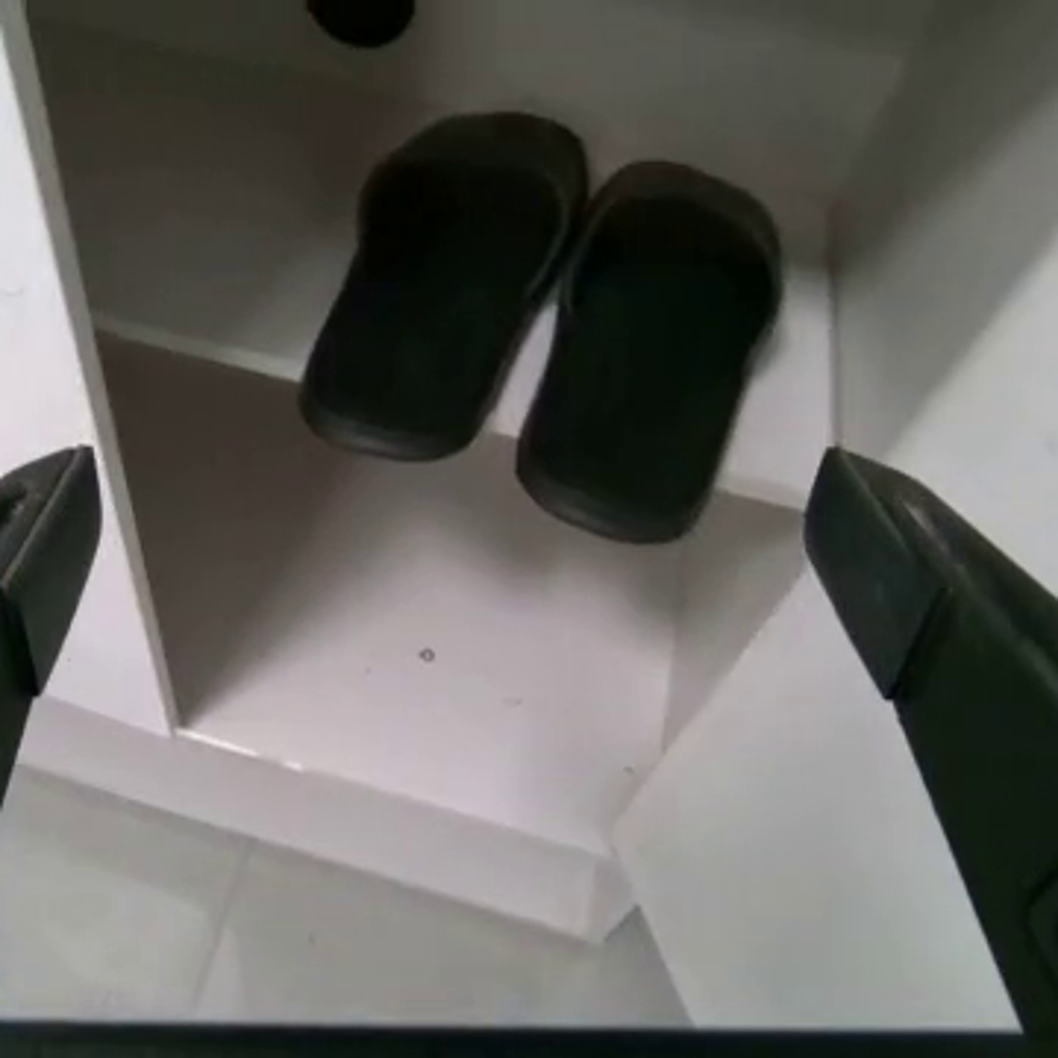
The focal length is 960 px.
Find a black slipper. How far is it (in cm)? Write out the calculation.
Position in the image: (474, 195)
Edges: (357, 254), (533, 313)
Size in the image = √((533 − 357)² + (313 − 254)²) = 186 px
Actual size ≈ 7.8 cm
Distance from the camera = focal length × actual size / size in the image = 960 × 7.8 / 186 = 40.3 cm
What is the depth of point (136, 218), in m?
0.447
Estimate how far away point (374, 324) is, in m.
0.383
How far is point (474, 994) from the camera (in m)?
0.588
